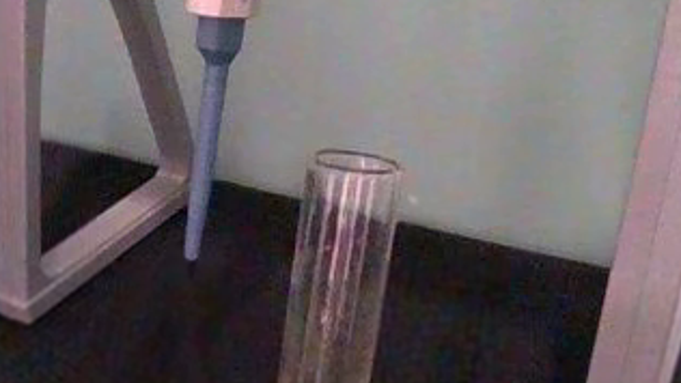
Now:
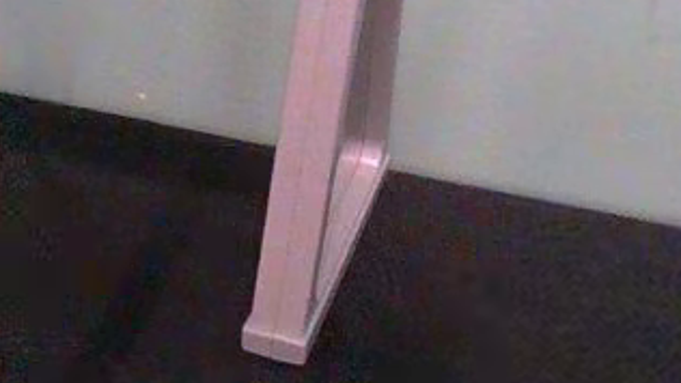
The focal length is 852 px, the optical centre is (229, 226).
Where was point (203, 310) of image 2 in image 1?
out of view
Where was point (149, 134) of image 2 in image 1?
[424, 241]
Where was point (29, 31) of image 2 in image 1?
[300, 134]
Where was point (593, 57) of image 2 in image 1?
out of view
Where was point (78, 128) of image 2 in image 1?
hidden
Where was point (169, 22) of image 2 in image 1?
[447, 128]
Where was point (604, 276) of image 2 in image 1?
out of view
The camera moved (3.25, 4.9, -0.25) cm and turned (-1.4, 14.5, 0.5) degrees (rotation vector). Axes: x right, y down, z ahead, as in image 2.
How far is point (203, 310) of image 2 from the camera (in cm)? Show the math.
In image 1: out of view, so can't triangulate
Depth ~ 35.1 cm
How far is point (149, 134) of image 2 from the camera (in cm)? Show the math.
In image 1: (424, 241)
Lens distortion: small
Without the rotation = (424, 241) rotated by (1.4, -14.5, -0.5) degrees = (205, 219)
Parallax in y = 219 - 134 = 85 px
Pixels from centre = 219 - 226 = -7 px
Depth = (focal length * move down - pixels from centre * move ahead) / parallax = (852 * 4.9 - (-7) * (-0.25)) / 85 = (4174.8 - 1.75) / 85 = 4173.05 / 85 = 49.1 cm
